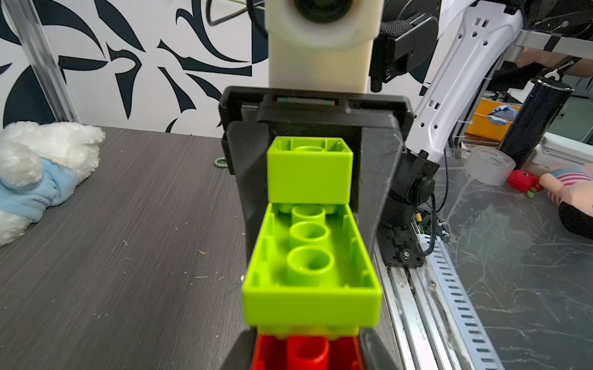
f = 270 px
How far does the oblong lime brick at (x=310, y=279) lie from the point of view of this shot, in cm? 6.7 cm
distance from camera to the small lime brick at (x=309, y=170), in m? 0.090 m
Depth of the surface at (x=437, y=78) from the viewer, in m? 0.378 m
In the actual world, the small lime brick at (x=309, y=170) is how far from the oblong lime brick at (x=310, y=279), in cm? 3.5 cm
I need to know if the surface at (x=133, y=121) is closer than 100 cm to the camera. yes
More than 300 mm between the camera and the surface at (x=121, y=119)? yes
